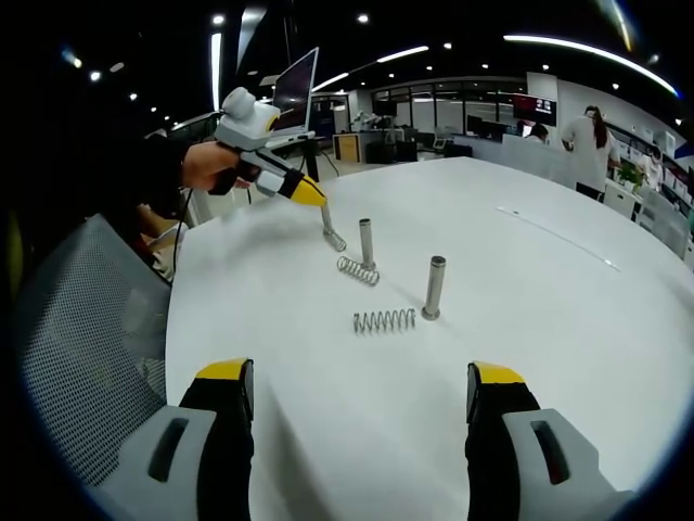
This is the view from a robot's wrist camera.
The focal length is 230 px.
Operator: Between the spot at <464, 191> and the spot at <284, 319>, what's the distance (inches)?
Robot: 19.1 inches.
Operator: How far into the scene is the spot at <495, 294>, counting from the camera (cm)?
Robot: 20.4 centimetres.
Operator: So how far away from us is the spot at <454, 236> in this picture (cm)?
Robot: 31.0 centimetres.
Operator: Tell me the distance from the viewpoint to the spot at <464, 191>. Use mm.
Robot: 486 millimetres.
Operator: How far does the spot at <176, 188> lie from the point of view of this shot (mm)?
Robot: 227 millimetres.
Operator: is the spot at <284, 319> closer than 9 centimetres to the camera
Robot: No.
